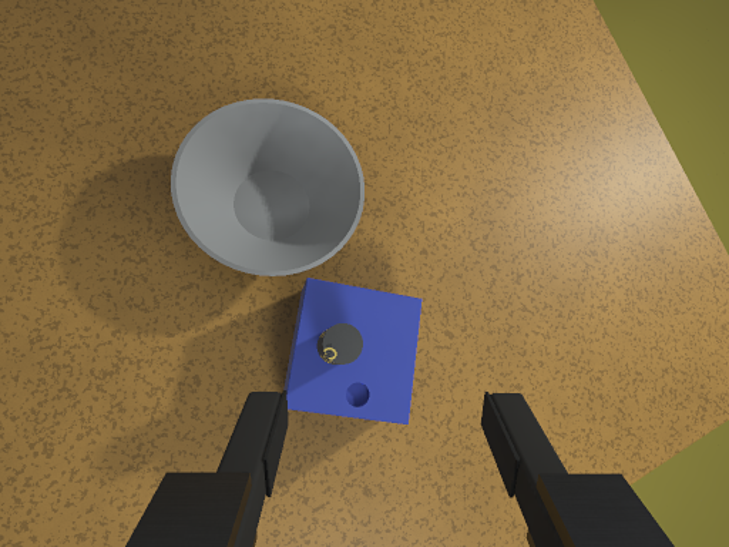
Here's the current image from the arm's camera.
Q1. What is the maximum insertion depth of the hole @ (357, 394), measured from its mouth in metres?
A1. 0.005 metres.

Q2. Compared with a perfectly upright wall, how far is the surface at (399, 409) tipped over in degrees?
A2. 90°.

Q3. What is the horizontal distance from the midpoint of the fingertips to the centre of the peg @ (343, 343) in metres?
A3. 0.028 metres.

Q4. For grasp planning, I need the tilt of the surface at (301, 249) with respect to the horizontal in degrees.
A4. 50°.

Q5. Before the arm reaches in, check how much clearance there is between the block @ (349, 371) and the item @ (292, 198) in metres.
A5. 0.004 metres.

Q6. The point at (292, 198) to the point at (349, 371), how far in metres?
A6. 0.121 metres.

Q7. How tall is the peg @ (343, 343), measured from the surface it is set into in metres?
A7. 0.026 metres.

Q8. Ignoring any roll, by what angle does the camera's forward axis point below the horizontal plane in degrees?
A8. 73°.

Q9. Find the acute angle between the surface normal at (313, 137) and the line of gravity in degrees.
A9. 51°.

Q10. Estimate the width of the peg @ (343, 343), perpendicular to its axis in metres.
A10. 0.020 metres.

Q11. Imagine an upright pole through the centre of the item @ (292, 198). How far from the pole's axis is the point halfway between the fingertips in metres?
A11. 0.128 metres.

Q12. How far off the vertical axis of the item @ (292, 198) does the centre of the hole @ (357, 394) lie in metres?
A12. 0.128 metres.

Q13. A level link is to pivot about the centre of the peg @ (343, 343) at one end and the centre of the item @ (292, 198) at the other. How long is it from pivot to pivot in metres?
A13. 0.100 metres.

